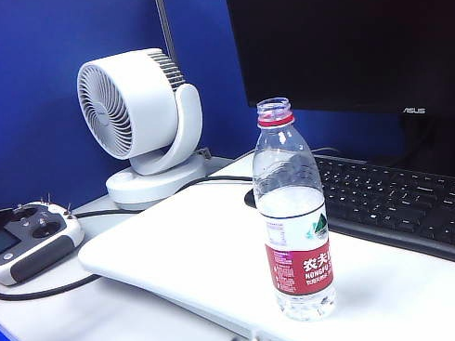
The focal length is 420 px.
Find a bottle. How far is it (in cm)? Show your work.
Pixel: (292, 227)
Edges: (261, 216), (324, 202)
Apparent span = √((324 - 261)² + (216 - 202)²) = 65 px
Real span ≈ 5.8 cm
Distance from the camera = focal length · real span / apparent span = 420 · 5.8 / 65 = 37.5 cm
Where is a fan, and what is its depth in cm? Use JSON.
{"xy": [144, 124], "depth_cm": 78.5}
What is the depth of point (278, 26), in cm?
64.2
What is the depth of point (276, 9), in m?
0.632
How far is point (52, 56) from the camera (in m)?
0.833
